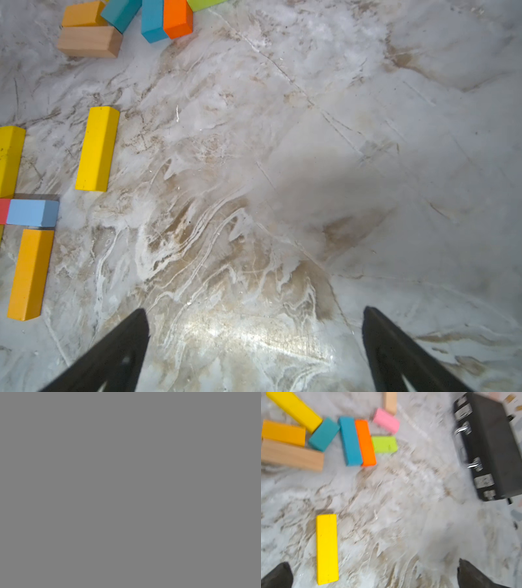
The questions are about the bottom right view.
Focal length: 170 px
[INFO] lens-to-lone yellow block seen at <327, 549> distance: 25.7 cm
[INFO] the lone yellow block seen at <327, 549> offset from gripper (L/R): 7.0 cm left
